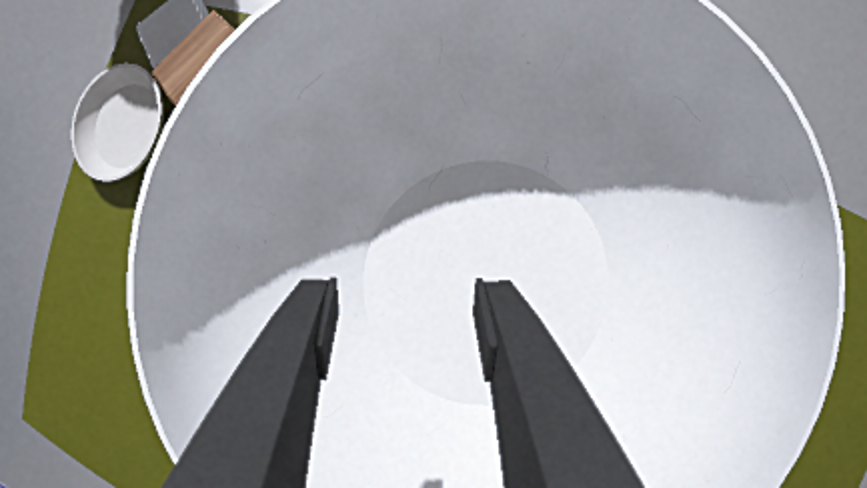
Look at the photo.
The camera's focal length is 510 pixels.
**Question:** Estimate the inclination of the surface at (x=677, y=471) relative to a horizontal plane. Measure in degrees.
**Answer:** approximately 62°

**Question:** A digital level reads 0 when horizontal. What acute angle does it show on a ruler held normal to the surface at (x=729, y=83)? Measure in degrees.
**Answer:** approximately 9°

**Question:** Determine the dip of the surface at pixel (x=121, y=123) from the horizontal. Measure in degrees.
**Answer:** approximately 0°

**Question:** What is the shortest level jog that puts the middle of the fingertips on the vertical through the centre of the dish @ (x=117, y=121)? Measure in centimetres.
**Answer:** approximately 17.3 centimeters

